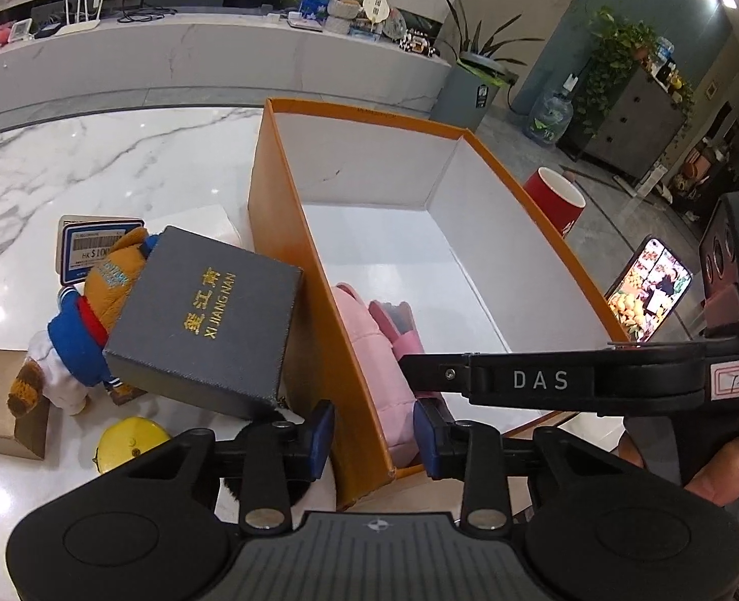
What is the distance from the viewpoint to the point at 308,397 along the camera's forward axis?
19.4 cm

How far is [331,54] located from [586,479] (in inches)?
69.24

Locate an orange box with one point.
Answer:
[296, 259]

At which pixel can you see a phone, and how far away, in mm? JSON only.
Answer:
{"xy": [650, 289], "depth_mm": 291}

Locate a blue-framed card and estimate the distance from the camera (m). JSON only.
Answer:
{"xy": [92, 248], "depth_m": 0.182}

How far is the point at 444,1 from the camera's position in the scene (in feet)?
4.879

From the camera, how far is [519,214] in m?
0.314

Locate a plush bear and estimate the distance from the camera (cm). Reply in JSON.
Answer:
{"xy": [92, 329], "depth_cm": 16.4}

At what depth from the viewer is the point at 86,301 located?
0.169m

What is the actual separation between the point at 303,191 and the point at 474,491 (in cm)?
33.9

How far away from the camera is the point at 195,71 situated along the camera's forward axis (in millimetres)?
1244

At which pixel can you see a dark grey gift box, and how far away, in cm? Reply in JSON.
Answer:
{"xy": [209, 324], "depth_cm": 14.3}

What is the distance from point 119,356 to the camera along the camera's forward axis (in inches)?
4.70

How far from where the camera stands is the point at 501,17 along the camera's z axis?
1.569m

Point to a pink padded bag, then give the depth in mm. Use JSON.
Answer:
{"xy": [376, 355], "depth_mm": 176}

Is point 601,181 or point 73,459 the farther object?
point 601,181

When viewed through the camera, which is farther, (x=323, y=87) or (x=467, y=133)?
(x=323, y=87)

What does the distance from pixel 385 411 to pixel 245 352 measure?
6.3cm

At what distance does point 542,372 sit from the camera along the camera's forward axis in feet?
0.372

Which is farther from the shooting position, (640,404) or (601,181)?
(601,181)

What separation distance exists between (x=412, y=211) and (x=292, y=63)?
138.3cm

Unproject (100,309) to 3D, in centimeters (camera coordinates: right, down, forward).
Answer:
(-14.6, 0.3, 16.7)

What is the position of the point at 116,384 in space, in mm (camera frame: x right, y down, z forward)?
(-144, 46, 177)
